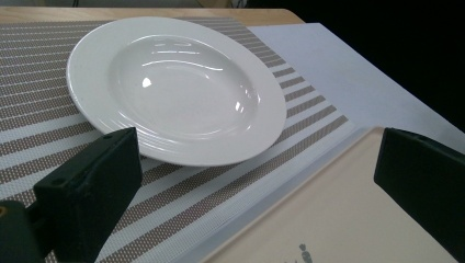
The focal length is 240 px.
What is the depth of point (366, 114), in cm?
38.5
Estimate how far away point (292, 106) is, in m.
0.328
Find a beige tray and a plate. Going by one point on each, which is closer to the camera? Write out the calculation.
Beige tray: pixel (338, 216), depth ≈ 23.3 cm
Plate: pixel (165, 79), depth ≈ 26.8 cm
Compare the depths: 23.3 < 26.8
Closer: beige tray
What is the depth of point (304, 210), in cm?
22.3
